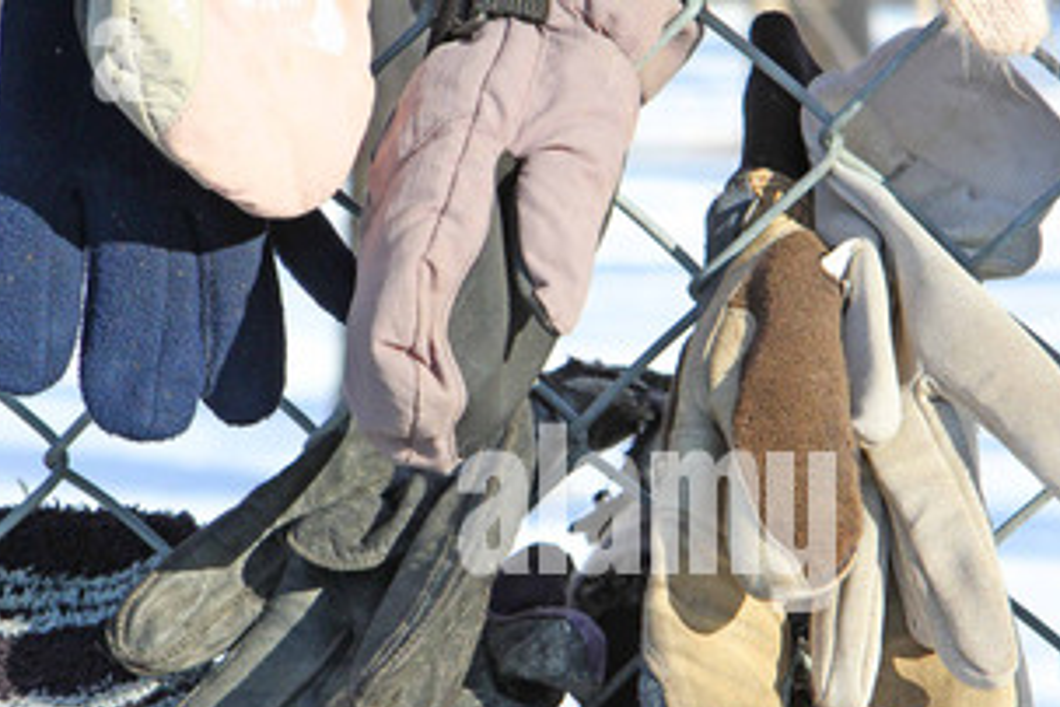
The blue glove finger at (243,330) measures 2.1 cm across.
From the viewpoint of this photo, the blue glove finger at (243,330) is 85.3 cm away.
